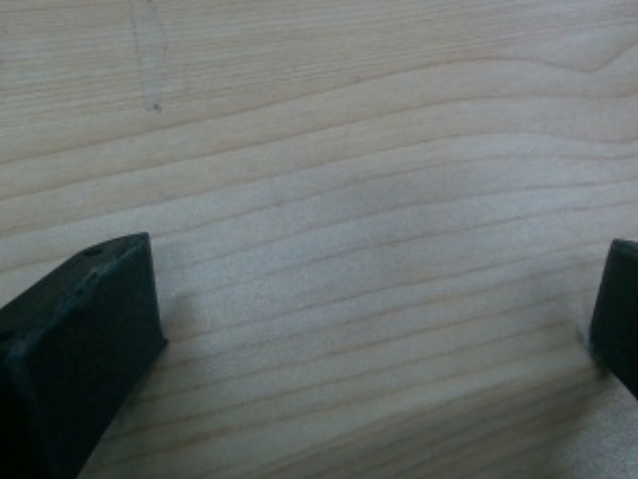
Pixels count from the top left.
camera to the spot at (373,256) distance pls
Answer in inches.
roughly 4.2 inches
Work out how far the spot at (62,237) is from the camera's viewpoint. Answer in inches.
roughly 4.4 inches
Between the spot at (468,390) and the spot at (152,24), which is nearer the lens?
the spot at (468,390)
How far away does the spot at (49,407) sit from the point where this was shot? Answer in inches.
roughly 2.4 inches
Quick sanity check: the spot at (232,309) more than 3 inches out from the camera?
yes
